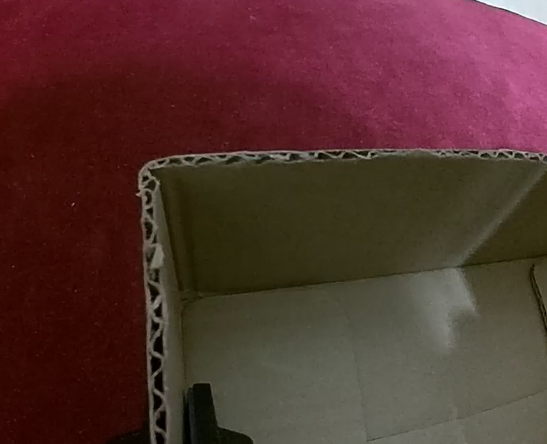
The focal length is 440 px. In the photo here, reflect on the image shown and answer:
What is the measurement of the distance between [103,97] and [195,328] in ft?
0.400

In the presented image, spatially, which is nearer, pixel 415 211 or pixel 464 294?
pixel 415 211

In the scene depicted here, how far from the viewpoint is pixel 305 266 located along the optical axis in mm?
135

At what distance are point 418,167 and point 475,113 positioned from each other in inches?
5.84

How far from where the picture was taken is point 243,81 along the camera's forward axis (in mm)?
203

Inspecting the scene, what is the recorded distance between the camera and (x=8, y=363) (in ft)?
0.392

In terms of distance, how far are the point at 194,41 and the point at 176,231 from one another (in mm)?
152

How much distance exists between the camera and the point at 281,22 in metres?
0.236

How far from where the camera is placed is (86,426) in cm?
11.4

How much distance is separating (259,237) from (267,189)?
21mm

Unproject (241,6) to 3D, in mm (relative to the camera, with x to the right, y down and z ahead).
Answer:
(-13, -132, 243)

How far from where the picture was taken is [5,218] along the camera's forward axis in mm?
149

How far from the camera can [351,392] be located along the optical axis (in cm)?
13.2

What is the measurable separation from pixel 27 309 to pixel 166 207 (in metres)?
0.076

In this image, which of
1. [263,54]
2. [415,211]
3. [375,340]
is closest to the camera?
[415,211]

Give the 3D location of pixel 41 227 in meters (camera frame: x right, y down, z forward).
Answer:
(-0.088, 0.000, 0.149)

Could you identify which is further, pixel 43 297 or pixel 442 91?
pixel 442 91

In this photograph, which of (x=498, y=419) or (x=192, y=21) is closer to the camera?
(x=498, y=419)

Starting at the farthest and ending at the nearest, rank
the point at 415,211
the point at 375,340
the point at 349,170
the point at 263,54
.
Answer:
the point at 263,54, the point at 375,340, the point at 415,211, the point at 349,170

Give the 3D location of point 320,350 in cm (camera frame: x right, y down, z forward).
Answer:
(1.6, 4.1, 13.8)

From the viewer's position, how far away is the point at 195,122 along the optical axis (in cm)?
18.5

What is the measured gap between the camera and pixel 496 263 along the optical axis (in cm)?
16.6

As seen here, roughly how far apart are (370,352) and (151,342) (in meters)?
0.092
